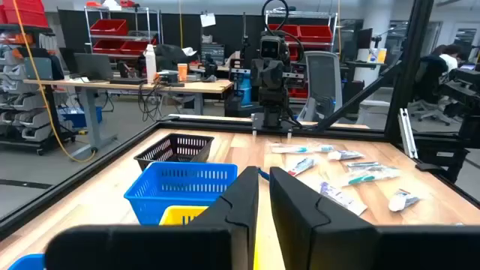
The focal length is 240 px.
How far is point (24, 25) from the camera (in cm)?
209.2
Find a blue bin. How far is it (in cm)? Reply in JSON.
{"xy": [174, 183], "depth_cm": 42.9}
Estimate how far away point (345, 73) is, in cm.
363.0
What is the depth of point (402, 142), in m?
0.700
